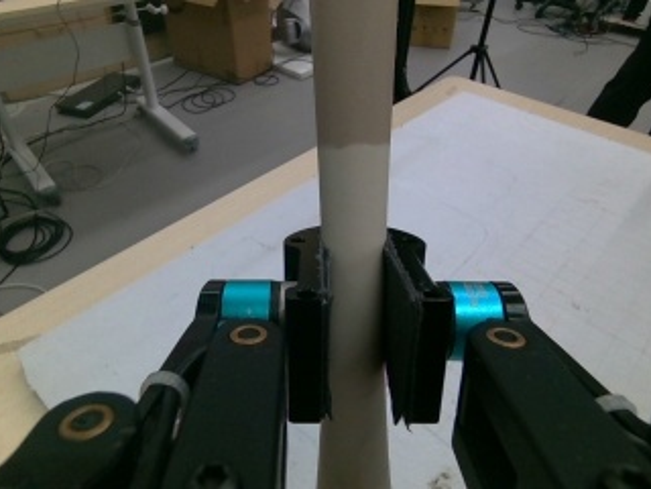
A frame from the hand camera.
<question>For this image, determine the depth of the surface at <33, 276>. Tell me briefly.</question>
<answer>In camera coordinates, the surface at <33, 276> has a depth of 129.8 centimetres.</answer>
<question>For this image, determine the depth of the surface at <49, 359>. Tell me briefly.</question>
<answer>In camera coordinates, the surface at <49, 359> has a depth of 37.6 centimetres.</answer>
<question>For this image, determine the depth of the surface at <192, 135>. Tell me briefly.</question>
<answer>In camera coordinates, the surface at <192, 135> has a depth of 179.7 centimetres.</answer>
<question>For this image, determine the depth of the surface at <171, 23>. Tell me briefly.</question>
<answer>In camera coordinates, the surface at <171, 23> has a depth of 237.0 centimetres.</answer>
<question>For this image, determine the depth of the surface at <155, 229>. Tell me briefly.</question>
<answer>In camera coordinates, the surface at <155, 229> has a depth of 146.1 centimetres.</answer>
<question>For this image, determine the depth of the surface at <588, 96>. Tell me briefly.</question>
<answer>In camera coordinates, the surface at <588, 96> has a depth of 237.7 centimetres.</answer>
